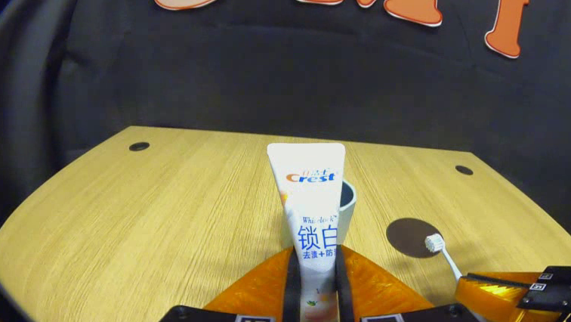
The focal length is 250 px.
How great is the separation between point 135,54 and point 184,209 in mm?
537

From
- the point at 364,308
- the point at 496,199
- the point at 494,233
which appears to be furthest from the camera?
the point at 496,199

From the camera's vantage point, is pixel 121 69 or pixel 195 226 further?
pixel 121 69

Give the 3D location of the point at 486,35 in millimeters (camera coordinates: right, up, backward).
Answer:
(536, 400, -401)

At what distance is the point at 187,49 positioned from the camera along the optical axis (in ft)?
1.733

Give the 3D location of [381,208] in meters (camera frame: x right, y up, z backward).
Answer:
(0.165, -0.096, -0.387)

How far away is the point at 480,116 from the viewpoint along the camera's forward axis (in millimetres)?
551

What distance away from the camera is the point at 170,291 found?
0.220 m

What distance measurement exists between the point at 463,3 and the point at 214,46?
669 millimetres

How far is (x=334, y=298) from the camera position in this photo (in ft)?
0.380

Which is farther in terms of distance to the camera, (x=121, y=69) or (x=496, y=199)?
(x=121, y=69)

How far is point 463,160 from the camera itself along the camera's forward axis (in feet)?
1.885

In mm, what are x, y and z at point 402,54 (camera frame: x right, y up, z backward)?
(280, 302, -492)

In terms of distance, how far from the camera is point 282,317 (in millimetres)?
75

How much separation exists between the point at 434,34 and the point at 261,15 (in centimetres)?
43.4

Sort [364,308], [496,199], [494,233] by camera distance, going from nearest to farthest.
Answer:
[364,308]
[494,233]
[496,199]

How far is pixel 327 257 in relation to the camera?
0.386 ft

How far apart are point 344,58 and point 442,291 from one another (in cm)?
56.4

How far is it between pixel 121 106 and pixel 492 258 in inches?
39.69

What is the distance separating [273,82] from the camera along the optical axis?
57.0 centimetres

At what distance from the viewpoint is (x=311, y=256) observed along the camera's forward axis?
0.118m

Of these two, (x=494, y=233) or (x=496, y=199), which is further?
(x=496, y=199)

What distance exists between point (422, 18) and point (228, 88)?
53.5 centimetres
